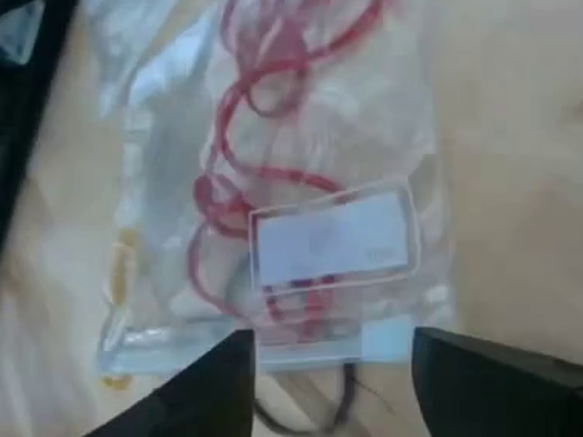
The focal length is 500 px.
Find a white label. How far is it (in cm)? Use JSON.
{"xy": [348, 237], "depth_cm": 14.3}
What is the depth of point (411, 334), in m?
0.12
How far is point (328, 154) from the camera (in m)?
0.15
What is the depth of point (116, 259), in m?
0.26
